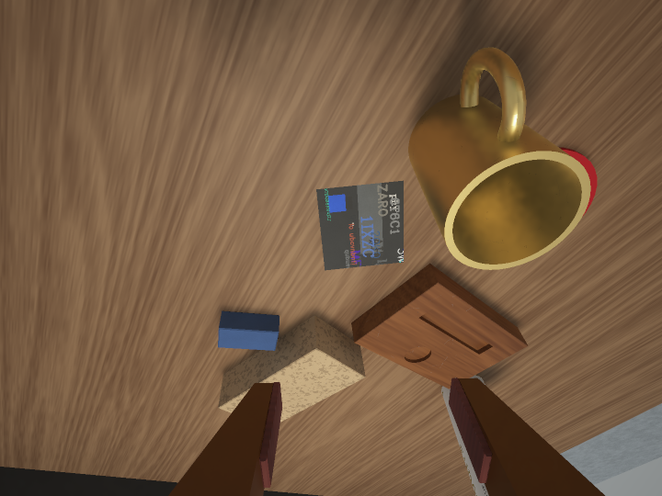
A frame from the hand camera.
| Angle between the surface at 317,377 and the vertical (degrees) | 90 |
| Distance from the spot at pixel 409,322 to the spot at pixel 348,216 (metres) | 0.126 |
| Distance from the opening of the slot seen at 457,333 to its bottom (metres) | 0.005 |
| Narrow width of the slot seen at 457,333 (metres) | 0.017 |
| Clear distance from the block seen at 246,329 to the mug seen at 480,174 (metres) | 0.185 |
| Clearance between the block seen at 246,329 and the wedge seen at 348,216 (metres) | 0.083 |
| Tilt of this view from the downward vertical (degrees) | 40 |
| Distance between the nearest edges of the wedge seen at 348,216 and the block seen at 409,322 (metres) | 0.035 |
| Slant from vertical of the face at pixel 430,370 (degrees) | 90 |
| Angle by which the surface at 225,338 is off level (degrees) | 0 |
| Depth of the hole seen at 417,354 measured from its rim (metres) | 0.004 |
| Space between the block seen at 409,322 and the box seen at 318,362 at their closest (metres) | 0.017 |
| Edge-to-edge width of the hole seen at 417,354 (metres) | 0.028 |
